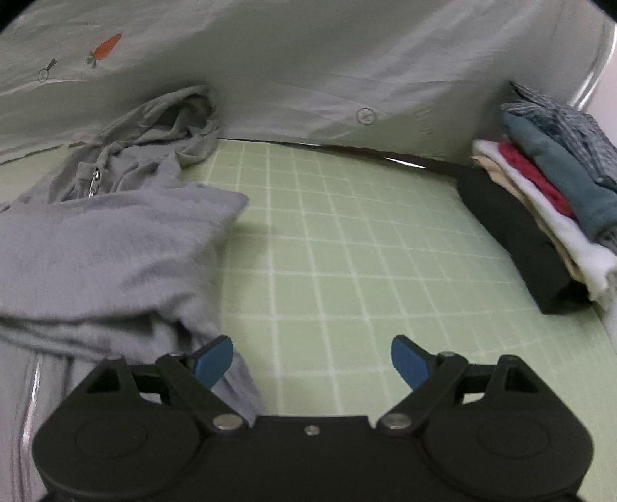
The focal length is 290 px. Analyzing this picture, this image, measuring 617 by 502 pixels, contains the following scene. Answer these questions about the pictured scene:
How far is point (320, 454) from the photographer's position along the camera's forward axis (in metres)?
0.047

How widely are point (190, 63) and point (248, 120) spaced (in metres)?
0.138

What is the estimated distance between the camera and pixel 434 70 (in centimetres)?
33.0

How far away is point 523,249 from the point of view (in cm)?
32.1

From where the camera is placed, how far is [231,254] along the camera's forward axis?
248 mm

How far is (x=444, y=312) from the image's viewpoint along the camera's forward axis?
25.8 centimetres

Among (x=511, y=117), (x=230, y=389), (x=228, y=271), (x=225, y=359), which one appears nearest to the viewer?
(x=225, y=359)

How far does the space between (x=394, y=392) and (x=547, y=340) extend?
0.799 feet

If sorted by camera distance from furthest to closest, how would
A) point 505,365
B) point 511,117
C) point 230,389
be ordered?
1. point 511,117
2. point 230,389
3. point 505,365

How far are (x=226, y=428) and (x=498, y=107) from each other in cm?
56.0

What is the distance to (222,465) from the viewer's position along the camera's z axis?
0.042 m

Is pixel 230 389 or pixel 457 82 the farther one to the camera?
pixel 457 82

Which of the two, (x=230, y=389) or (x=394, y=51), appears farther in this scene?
(x=394, y=51)

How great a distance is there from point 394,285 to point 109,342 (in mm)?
242

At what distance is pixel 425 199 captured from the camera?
0.421m

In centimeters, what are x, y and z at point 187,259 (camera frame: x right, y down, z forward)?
(-9.1, -0.7, 19.1)

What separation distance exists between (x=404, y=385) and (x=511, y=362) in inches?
5.17

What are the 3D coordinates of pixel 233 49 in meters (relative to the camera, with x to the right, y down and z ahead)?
(-0.116, -0.313, 0.310)

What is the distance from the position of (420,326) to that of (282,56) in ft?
1.303

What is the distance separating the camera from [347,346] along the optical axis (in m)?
0.210

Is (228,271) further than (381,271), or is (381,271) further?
(381,271)

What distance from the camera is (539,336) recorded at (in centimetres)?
26.5

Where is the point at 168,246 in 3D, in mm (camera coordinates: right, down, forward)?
(-107, -16, 190)
